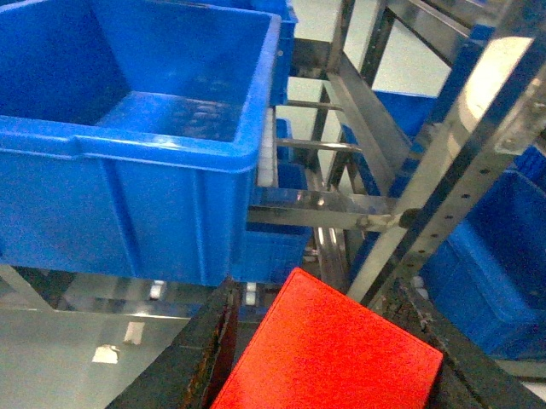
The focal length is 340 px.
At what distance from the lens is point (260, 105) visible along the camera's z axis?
0.941ft

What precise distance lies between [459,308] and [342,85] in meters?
0.631

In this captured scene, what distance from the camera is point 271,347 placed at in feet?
0.231

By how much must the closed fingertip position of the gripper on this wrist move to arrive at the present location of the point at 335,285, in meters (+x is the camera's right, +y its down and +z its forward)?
(0.138, 0.171, 0.795)

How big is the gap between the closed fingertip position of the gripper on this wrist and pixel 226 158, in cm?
14.4

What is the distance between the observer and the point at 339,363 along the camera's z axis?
0.224 ft

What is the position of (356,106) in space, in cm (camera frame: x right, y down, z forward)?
(18.5, -25.3, 82.3)

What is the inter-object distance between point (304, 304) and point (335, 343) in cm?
1.0

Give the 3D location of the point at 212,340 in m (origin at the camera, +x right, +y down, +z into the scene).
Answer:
(-0.014, 0.026, 0.069)

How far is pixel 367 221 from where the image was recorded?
0.496 meters

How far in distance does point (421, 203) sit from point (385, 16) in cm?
67.4

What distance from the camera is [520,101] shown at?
38.1 centimetres

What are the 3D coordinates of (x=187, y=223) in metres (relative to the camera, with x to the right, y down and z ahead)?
(-0.075, 0.010, 0.278)

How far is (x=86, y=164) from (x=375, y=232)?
43.5 centimetres

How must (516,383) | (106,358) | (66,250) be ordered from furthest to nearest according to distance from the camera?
(106,358)
(66,250)
(516,383)

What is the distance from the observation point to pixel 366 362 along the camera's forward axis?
69 millimetres

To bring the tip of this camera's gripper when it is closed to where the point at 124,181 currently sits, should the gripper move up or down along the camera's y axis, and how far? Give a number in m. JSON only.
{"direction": "up", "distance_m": 0.045}

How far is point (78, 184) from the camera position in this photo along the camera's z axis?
0.250 meters

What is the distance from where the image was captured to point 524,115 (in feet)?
1.291

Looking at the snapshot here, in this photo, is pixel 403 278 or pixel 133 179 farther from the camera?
pixel 403 278

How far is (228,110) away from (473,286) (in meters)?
0.572

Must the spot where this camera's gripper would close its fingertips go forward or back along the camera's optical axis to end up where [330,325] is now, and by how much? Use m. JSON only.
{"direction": "back", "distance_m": 0.030}

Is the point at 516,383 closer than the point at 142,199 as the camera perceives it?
Yes

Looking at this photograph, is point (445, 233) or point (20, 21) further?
point (445, 233)

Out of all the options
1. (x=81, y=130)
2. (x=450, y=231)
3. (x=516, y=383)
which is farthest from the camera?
(x=450, y=231)

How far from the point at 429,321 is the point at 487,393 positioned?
0.016 meters

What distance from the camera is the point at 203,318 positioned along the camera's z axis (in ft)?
0.246
